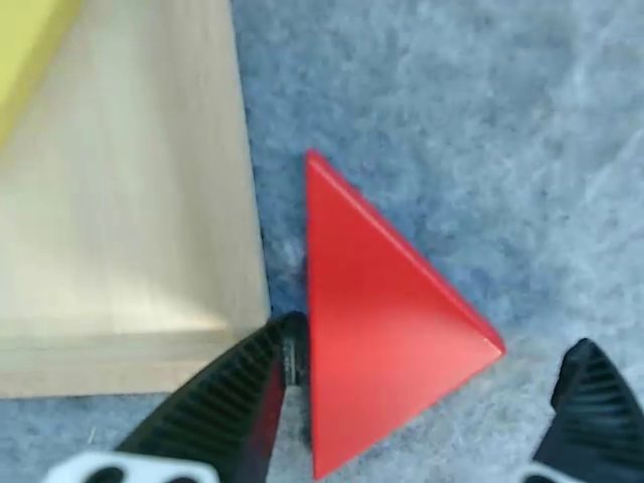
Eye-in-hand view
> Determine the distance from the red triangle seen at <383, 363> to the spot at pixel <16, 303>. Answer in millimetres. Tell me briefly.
The distance is about 97 millimeters.
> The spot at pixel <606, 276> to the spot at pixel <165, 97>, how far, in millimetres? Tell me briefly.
roughly 112 millimeters
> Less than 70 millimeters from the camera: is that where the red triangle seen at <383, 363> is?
No
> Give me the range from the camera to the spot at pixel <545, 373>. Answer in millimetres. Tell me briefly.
125 millimeters, roughly.
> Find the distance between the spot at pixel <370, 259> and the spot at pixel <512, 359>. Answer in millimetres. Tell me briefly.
53 millimeters
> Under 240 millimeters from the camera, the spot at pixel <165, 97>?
Yes
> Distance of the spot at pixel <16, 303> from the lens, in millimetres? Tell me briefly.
It's 119 millimeters away.
